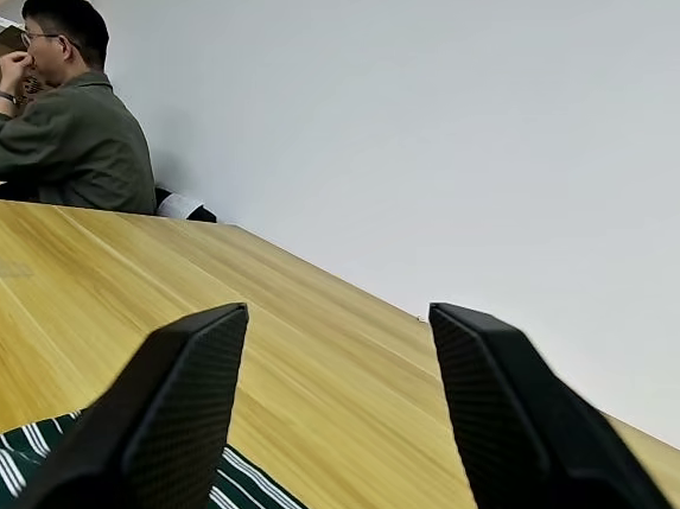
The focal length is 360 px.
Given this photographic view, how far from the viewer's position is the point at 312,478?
313mm

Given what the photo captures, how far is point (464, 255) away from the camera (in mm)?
749

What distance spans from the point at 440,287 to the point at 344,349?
0.311 meters

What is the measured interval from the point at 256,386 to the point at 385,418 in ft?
0.529

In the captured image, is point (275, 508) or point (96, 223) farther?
point (96, 223)

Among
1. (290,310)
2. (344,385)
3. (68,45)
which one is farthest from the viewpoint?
(68,45)

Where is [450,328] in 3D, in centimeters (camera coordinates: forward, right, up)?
(8.6, 2.7, -1.8)

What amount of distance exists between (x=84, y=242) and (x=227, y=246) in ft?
0.962

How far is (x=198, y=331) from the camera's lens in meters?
0.074

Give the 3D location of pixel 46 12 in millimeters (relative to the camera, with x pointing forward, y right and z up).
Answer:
(974, -770, 635)

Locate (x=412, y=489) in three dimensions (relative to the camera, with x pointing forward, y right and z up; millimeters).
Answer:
(336, 70, -228)

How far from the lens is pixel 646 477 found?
0.047 m

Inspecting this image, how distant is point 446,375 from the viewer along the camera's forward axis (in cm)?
8.8

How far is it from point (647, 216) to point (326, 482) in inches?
25.37

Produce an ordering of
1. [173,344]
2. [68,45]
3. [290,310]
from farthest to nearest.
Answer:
1. [68,45]
2. [290,310]
3. [173,344]

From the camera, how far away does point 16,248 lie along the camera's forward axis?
0.559 metres

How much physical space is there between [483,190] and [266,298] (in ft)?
1.567

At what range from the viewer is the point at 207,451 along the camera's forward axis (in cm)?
7.5

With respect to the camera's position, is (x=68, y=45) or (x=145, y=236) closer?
(x=145, y=236)

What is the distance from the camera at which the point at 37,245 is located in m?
0.592

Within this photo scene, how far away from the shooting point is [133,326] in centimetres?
45.9

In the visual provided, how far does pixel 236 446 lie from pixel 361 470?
123 mm

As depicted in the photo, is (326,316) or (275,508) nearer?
(275,508)
